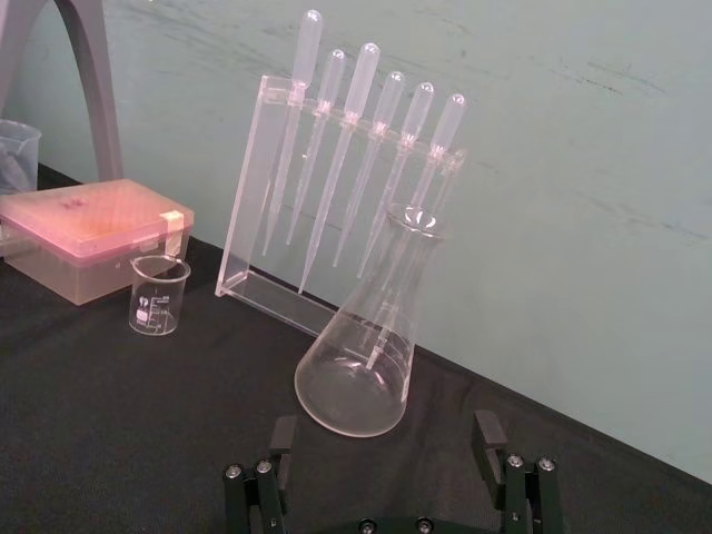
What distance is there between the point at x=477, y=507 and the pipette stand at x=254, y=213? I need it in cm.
28.6 cm
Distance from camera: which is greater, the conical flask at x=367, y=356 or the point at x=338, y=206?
the point at x=338, y=206
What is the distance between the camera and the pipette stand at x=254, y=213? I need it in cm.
38.6 cm
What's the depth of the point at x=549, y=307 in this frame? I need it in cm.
62.1 cm
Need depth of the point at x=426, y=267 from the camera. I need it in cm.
27.3 cm
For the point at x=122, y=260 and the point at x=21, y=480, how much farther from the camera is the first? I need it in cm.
13.1 cm
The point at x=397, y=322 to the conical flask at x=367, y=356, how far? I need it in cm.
3.4 cm
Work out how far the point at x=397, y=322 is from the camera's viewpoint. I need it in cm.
28.7 cm
